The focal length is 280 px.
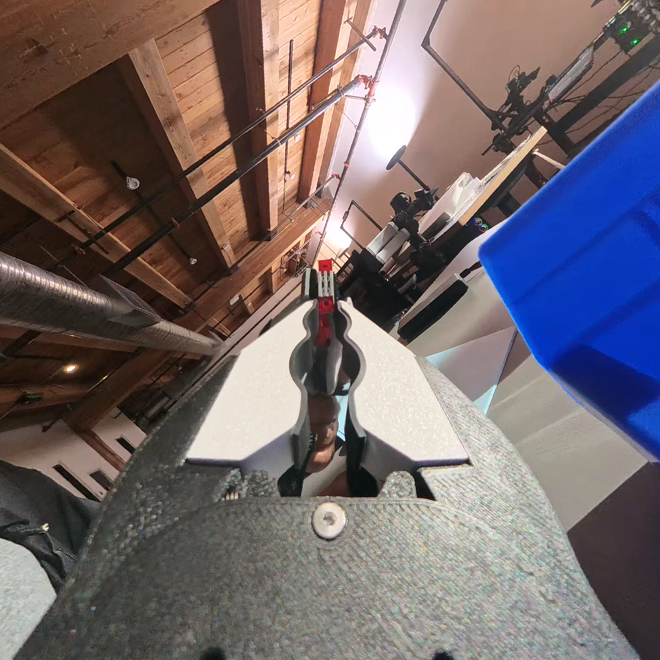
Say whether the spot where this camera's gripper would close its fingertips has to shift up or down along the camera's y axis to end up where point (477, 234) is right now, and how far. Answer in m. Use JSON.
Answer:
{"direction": "up", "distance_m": 0.415}

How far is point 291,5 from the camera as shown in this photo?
9.421ft

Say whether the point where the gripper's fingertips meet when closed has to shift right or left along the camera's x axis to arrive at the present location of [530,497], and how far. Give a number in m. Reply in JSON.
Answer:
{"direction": "right", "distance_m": 0.044}

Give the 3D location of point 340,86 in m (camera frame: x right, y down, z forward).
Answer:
(0.145, -3.257, 3.704)

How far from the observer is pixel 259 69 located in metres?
2.830

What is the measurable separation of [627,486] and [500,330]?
171 millimetres

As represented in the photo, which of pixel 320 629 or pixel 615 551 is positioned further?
pixel 615 551

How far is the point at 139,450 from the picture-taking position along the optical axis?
6.7 centimetres

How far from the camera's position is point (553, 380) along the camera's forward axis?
16.9 centimetres

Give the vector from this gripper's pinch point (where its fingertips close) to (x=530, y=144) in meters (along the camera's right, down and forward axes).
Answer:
(0.883, -0.802, 1.064)

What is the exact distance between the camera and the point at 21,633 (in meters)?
0.169

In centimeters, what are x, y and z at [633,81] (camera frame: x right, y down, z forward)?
(226.9, -186.2, 207.3)

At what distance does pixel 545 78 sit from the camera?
2608mm

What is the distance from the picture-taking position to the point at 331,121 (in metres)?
4.742

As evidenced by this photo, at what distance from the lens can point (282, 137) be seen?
342.5 cm

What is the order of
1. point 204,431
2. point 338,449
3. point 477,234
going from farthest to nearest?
point 477,234
point 338,449
point 204,431

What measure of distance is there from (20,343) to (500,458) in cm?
400.1

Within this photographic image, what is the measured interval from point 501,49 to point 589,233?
160.81 inches

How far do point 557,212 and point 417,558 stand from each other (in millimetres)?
120

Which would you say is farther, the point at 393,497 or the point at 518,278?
the point at 518,278

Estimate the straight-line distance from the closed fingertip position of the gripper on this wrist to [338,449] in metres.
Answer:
0.252

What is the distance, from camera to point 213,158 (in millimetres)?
3575

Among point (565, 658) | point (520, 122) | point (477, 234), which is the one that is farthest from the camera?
point (520, 122)

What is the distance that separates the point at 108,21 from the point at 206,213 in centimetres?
251.0

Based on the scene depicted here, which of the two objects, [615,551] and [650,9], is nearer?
[615,551]

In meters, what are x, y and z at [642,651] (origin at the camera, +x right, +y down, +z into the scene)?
(0.087, 0.089, 0.077)

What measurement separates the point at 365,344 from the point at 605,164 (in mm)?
102
